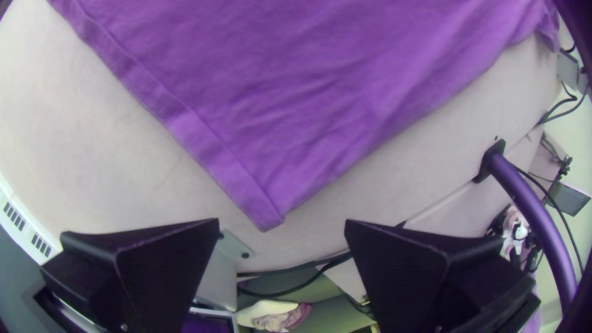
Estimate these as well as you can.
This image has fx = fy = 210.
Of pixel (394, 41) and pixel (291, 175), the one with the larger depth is pixel (291, 175).
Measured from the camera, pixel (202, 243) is 8.7cm away.
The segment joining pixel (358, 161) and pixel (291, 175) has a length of 4.6cm.
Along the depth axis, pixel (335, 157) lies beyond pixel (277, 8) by 5.2cm.
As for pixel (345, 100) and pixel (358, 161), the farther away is pixel (358, 161).
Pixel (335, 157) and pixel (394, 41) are 7.9cm apart.
